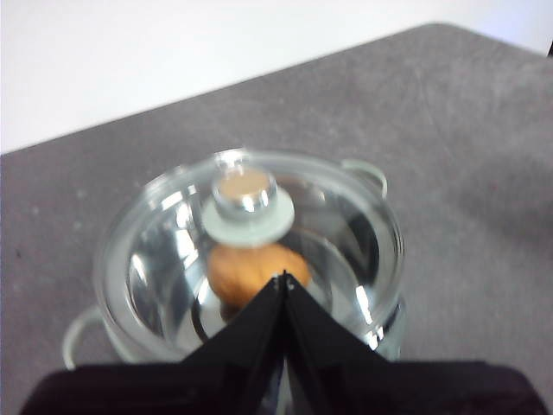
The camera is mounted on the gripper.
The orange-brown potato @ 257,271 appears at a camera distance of 346 mm.
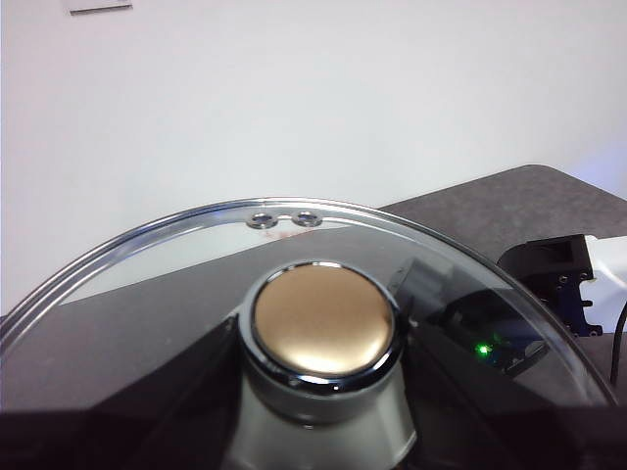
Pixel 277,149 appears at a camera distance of 862 mm.
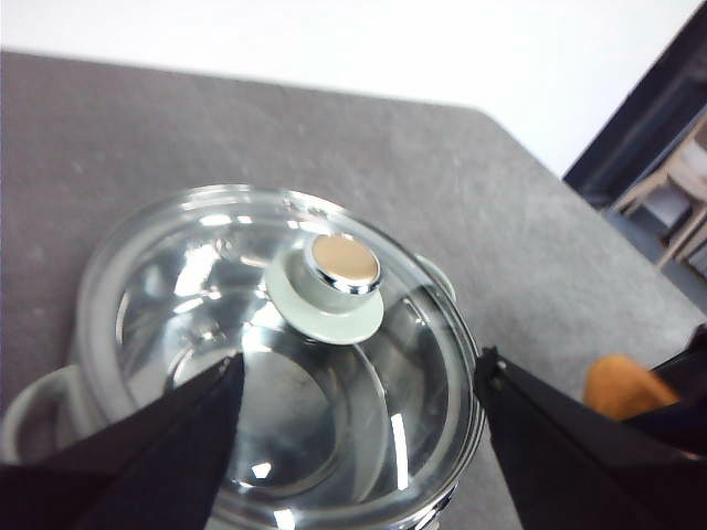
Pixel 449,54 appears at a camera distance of 959 mm.
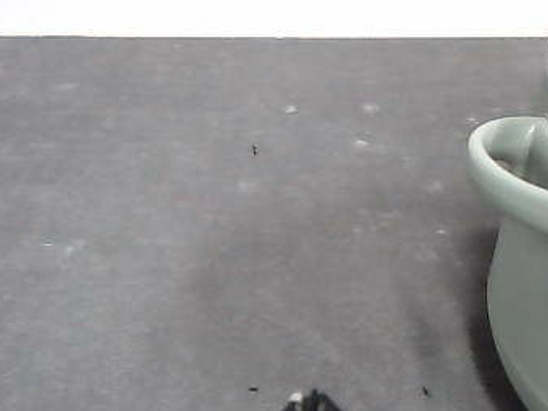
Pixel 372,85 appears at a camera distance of 626 mm.
